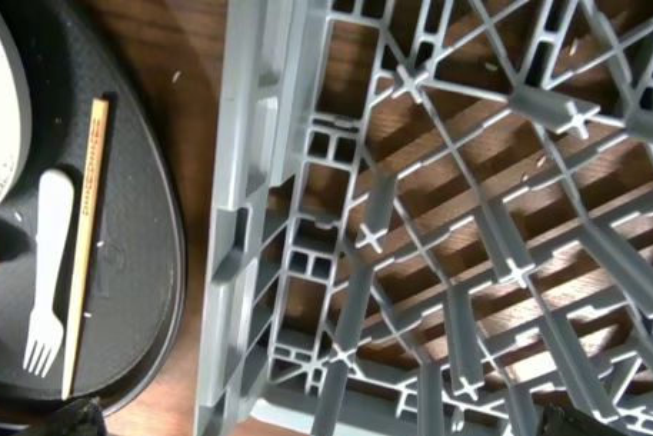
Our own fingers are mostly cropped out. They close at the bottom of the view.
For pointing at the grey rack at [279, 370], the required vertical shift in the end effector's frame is down.
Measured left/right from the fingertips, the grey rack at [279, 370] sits 29 mm to the left.
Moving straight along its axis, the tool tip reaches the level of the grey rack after 176 mm.
